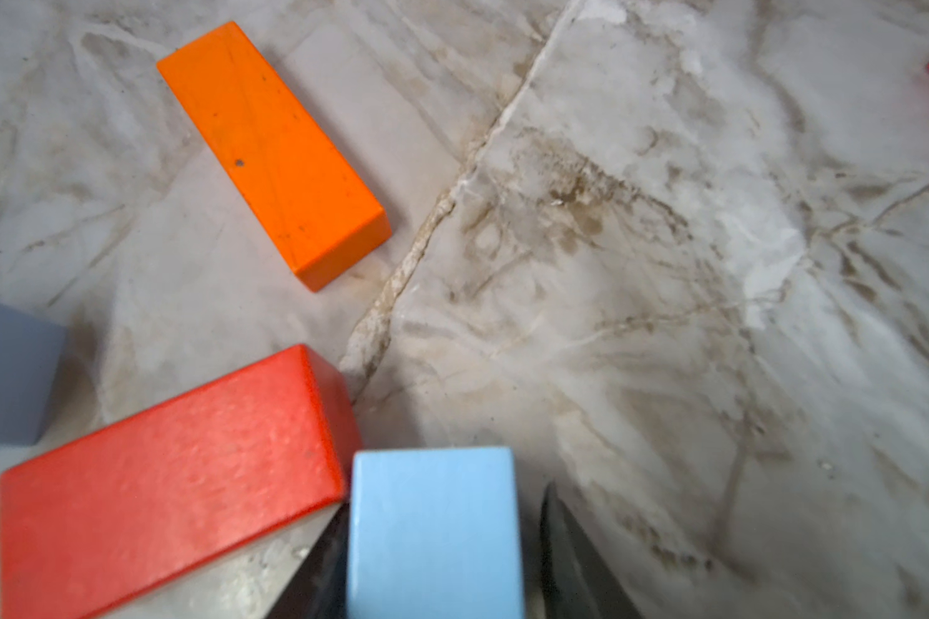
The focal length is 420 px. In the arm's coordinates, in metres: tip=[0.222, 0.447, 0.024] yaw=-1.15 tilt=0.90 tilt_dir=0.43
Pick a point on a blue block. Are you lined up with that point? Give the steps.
Blue block: pixel (434, 585)
Where the gripper would land, going straight down: (456, 525)
Gap right in the image ≈ -0.004 m
Gap up in the image ≈ -0.006 m
Image right, in the arm's axes = (cos(yaw), sin(yaw)) = (cos(-1.15), sin(-1.15)) = (0.408, -0.913)
Image up, in the arm's axes = (-sin(yaw), cos(yaw)) = (0.913, 0.408)
Move = gap right × image right + gap up × image up = -0.004 × (0.408, -0.913) + (-0.006) × (0.913, 0.408) = (-0.007, 0.001) m
New position = tip + move = (0.222, 0.447) + (-0.007, 0.001) = (0.215, 0.448) m
Length of the move = √((-0.007)² + 0.001²) = 0.007 m
Lined up (within 0.02 m)? 0.007 < 0.02, so yes
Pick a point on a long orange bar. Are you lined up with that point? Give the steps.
Long orange bar: pixel (314, 205)
Where the gripper would land, going straight down: (456, 525)
Gap right in the image ≈ -0.039 m
Gap up in the image ≈ 0.072 m
Image right, in the arm's axes = (cos(yaw), sin(yaw)) = (cos(-1.15), sin(-1.15)) = (0.408, -0.913)
Image up, in the arm's axes = (-sin(yaw), cos(yaw)) = (0.913, 0.408)
Move = gap right × image right + gap up × image up = -0.039 × (0.408, -0.913) + 0.072 × (0.913, 0.408) = (0.050, 0.065) m
New position = tip + move = (0.222, 0.447) + (0.050, 0.065) = (0.272, 0.512) m
Length of the move = √(0.050² + 0.065²) = 0.082 m
Lined up (within 0.02 m)? 0.082 ≥ 0.02, so no
